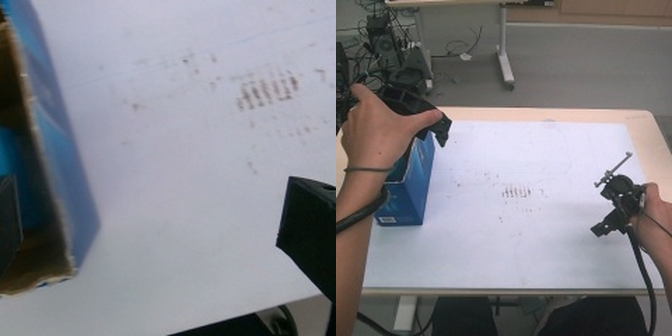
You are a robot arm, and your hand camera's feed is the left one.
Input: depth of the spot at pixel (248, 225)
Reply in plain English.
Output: The distance from the camera to the spot at pixel (248, 225) comes out to 14.2 inches.
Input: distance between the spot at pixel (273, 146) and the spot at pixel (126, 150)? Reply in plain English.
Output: The distance from the spot at pixel (273, 146) to the spot at pixel (126, 150) is 6.5 inches.
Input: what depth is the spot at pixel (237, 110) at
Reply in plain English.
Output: Looking through the camera, the spot at pixel (237, 110) is about 14.1 inches away.
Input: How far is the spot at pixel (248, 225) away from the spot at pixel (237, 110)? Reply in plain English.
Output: The Euclidean distance from the spot at pixel (248, 225) to the spot at pixel (237, 110) measures 5.2 inches.
